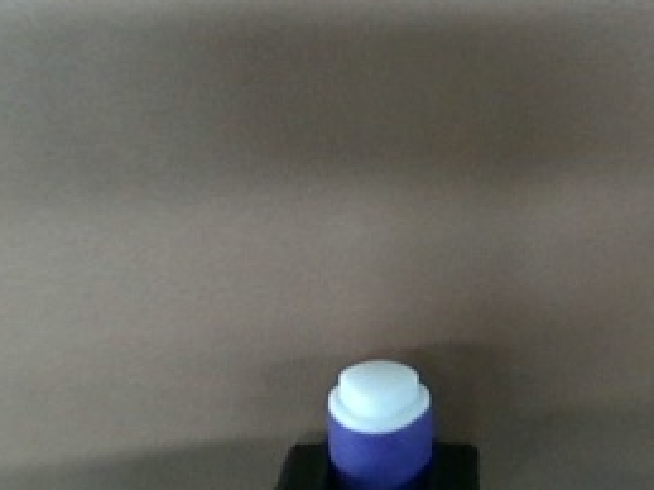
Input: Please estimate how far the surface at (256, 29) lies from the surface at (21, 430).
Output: 0.076 metres.
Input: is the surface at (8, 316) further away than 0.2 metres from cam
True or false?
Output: False.
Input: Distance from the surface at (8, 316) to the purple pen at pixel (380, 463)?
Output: 0.062 metres.
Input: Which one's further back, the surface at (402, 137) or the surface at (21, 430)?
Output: The surface at (21, 430).
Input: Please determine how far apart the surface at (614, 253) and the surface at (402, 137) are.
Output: 0.037 metres.
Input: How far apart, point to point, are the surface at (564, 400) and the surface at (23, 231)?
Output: 0.088 metres.
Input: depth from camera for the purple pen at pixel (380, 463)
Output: 0.146 metres.
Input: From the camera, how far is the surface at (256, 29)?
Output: 0.142 metres.
